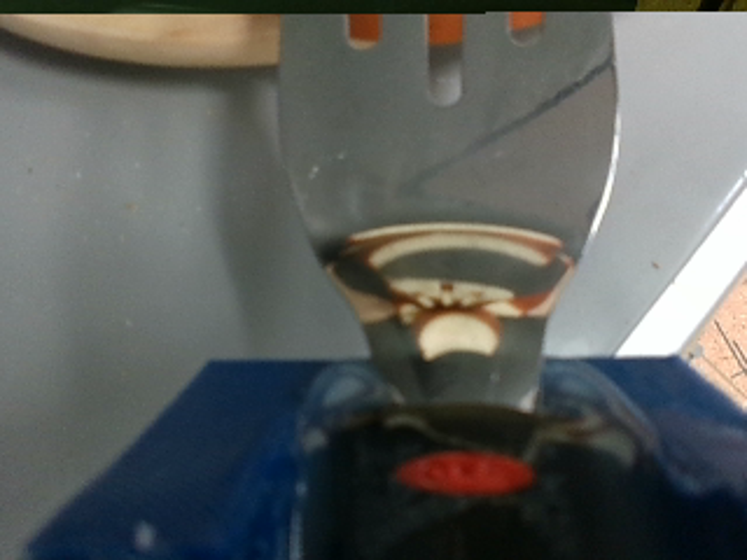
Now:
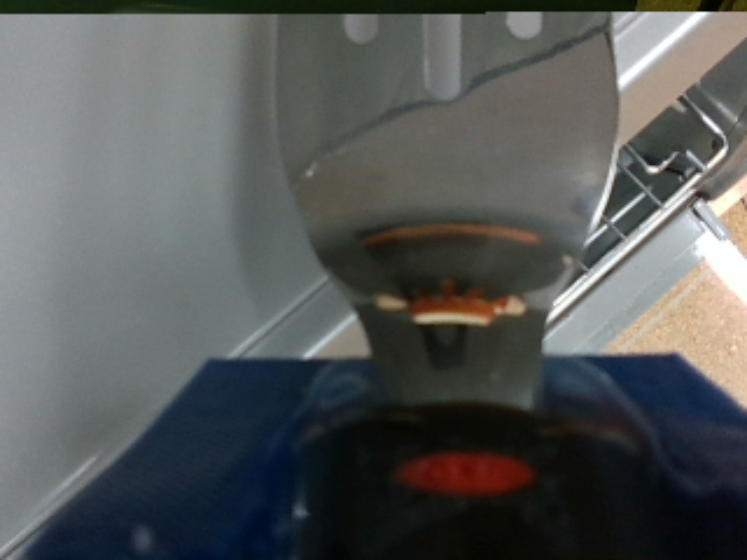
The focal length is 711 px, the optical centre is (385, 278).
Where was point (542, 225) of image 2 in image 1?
moved
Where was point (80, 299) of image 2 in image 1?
out of view
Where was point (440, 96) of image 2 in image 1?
moved
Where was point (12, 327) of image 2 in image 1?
out of view
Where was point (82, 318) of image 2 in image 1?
out of view
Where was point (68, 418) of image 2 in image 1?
out of view
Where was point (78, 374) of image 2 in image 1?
out of view
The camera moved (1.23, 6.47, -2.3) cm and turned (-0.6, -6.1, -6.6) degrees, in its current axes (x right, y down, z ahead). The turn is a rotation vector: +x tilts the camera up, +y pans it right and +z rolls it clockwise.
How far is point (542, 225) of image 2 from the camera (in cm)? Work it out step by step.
In image 1: it moved, so can't triangulate
Estimated depth ≈ 9.8 cm
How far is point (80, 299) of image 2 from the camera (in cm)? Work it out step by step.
In image 1: out of view, so can't triangulate
Estimated depth ≈ 14.0 cm
